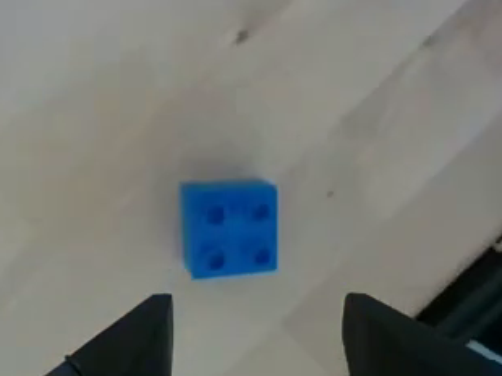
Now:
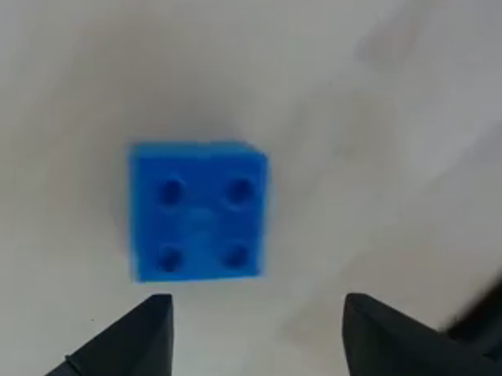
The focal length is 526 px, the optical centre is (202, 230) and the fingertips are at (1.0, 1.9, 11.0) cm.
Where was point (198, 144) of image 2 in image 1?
[228, 181]
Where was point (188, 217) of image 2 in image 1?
[226, 231]
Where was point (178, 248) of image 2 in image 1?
[221, 253]
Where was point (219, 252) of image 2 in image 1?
[249, 254]
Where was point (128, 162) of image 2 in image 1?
[180, 194]
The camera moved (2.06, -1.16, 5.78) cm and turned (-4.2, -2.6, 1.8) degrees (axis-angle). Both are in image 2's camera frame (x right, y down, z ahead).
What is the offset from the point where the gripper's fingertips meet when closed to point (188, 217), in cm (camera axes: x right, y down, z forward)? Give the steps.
In image 1: (226, 231)
Lens distortion: small
Corrected for the turn = (226, 231) rotated by (4.2, 2.6, -1.8) degrees = (249, 191)
Disparity in x = 249 − 188 = 61 px
Pixels from centre = 249 − 202 = 47 px
Depth = (focal length × move right − pixels from centre × move ahead) / disparity = (526 × 2.06 − 47 × 5.78) / 61 = (1083.56 − 271.66) / 61 = 811.9 / 61 = 13.3 cm
Right of the camera = (x − centre x) × depth / focal length = (188 − 202) × 13.3 / 526 = -0.4 cm
Down from the camera = (y − centre y) × depth / focal length = (217 − 230) × 13.3 / 526 = -0.3 cm
From the fingertips = (right, down, depth) − fingertips = (-0.4, -0.3, 13.3) − (1.0, 1.9, 11.0) = (-1.4, -2.2, 2.3) cm
Is that point where the fingertips would close? no
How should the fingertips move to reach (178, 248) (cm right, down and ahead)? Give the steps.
In image 1: (221, 253)
Lens distortion: small
Corrected for the turn = (221, 253) rotated by (4.2, 2.6, -1.8) degrees = (245, 213)
Disparity in x = 245 − 178 = 67 px
Pixels from centre = 245 − 202 = 43 px
Depth = (focal length × move right − pixels from centre × move ahead) / disparity = (526 × 2.06 − 43 × 5.78) / 67 = (1083.56 − 248.54) / 67 = 835.02 / 67 = 12.5 cm
Right of the camera = (x − centre x) × depth / focal length = (178 − 202) × 12.5 / 526 = -0.6 cm
Down from the camera = (y − centre y) × depth / focal length = (248 − 230) × 12.5 / 526 = 0.4 cm
From the fingertips = (right, down, depth) − fingertips = (-0.6, 0.4, 12.5) − (1.0, 1.9, 11.0) = (-1.6, -1.5, 1.5) cm
Is that point where the fingertips would close? no
